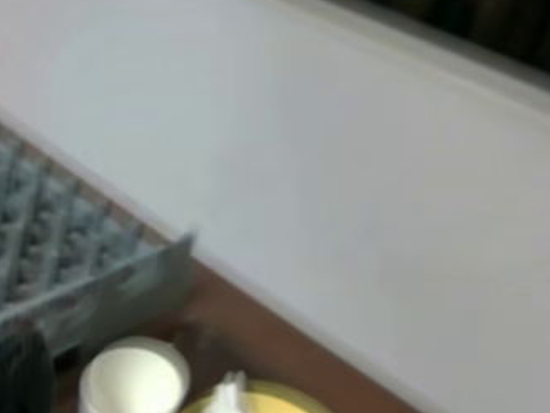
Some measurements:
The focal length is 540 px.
Determine if the white cup at (x=134, y=380) is positioned left of the end effector. Return JSON.
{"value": true}

Robot self-check: advance 20 inches in gripper direction; still short of the white cup at (x=134, y=380)? Return JSON.
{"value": false}

Looking at this wrist-camera photo, should the end effector go up or down to be pointed right at the white cup at (x=134, y=380)? Return JSON.
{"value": "down"}

